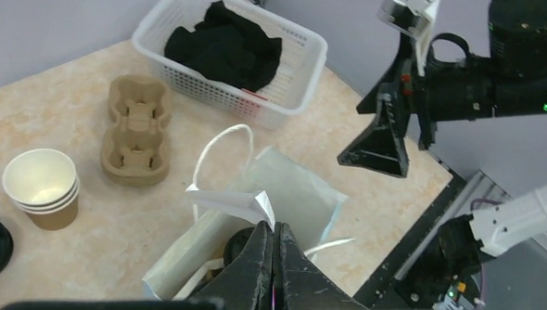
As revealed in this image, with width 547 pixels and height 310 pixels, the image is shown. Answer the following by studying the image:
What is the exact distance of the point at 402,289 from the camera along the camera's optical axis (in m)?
0.706

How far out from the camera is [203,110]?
830 millimetres

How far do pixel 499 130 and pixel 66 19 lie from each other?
90.3 cm

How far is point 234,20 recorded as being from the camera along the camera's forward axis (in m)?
0.831

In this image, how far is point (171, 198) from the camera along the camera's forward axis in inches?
27.37

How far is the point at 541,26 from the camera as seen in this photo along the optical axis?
0.295 meters

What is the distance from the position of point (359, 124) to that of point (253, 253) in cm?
85.2

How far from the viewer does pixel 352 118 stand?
936 mm

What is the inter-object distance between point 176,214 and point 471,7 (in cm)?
69.0

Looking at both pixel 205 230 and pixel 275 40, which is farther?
pixel 275 40

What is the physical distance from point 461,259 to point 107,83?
0.726m

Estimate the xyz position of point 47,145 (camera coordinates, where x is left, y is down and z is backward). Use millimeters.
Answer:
(391, -16, -692)

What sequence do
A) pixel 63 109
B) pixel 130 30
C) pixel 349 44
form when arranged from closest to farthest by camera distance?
pixel 63 109 < pixel 130 30 < pixel 349 44

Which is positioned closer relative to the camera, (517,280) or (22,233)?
(22,233)

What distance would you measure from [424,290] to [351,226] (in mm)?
171

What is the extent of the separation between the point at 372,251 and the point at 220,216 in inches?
14.55

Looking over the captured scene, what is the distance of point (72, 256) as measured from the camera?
0.596 m

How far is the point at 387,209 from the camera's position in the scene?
80.9cm

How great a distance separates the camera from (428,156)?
3.052ft

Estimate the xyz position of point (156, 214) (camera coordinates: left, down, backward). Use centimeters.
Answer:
(19.8, 10.1, -67.1)

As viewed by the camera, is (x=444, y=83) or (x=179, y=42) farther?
(x=179, y=42)

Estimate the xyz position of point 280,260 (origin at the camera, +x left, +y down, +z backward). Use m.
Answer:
(-0.002, 0.027, -0.102)

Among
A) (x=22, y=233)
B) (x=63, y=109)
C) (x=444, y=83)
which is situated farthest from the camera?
(x=63, y=109)
